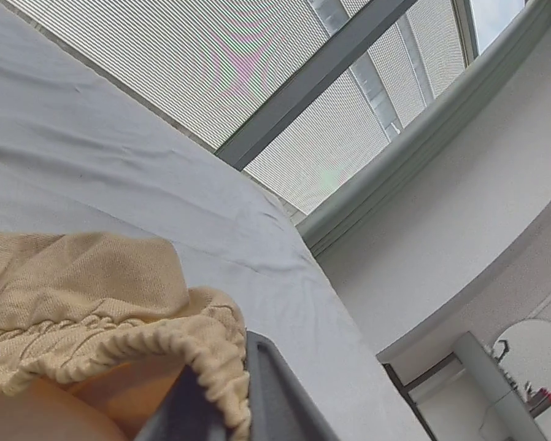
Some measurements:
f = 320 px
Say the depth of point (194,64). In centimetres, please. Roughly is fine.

about 117 centimetres

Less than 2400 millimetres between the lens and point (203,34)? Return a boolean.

true

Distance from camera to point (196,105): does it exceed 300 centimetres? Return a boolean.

false

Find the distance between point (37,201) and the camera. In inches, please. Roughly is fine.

about 14 inches

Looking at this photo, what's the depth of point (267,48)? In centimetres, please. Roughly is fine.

about 127 centimetres

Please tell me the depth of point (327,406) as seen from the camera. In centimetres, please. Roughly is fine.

about 66 centimetres

